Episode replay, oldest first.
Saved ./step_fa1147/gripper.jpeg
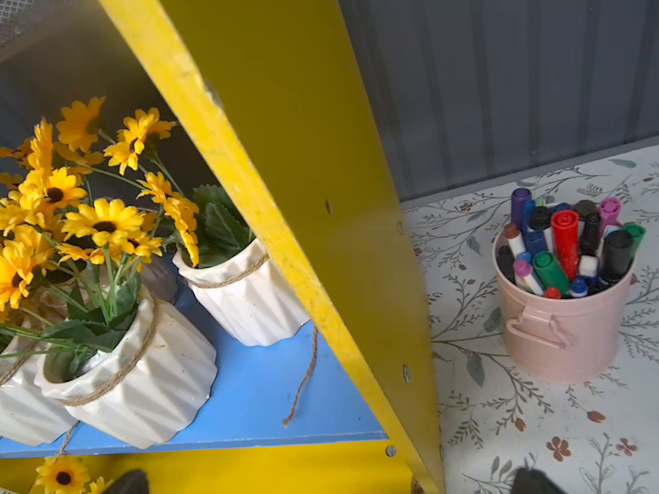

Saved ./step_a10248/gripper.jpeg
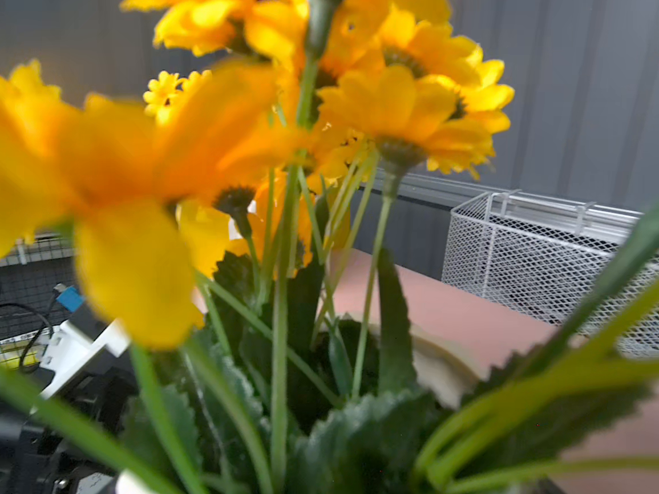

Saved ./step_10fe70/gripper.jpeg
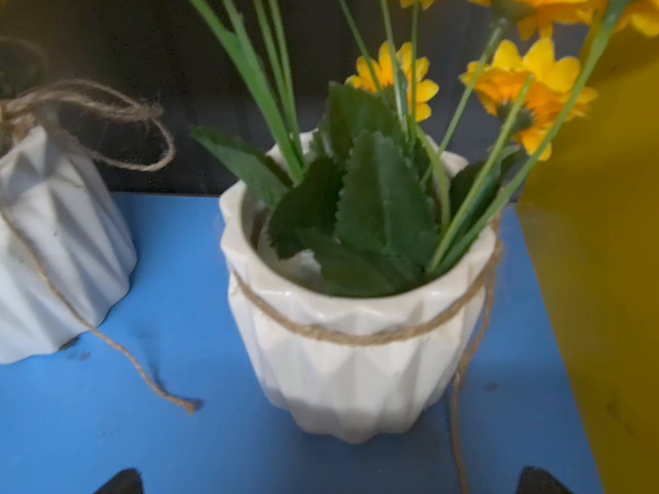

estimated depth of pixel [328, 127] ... 0.112 m
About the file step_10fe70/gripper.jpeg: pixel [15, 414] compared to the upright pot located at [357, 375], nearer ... the upright pot located at [357, 375]
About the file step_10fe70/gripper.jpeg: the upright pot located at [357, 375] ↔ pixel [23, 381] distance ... 0.161 m
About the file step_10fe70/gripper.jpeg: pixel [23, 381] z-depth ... 0.175 m
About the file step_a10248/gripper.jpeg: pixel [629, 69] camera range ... 0.395 m
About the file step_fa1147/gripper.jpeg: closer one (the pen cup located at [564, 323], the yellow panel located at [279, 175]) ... the yellow panel
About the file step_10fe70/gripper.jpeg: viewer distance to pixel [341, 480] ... 0.144 m
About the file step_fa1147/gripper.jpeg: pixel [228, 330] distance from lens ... 0.297 m
